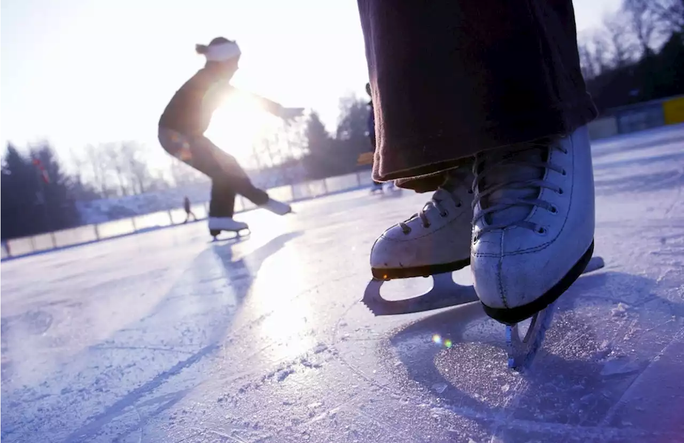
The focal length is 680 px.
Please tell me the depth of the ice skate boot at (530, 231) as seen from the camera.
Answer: 55.5 cm
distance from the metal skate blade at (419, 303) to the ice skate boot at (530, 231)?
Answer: 22.3 cm
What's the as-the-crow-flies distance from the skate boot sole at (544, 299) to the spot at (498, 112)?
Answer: 16.6 cm
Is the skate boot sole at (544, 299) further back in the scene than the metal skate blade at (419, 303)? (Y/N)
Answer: N
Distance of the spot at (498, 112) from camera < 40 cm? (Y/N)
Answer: N
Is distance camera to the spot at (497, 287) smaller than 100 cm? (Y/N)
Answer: Y
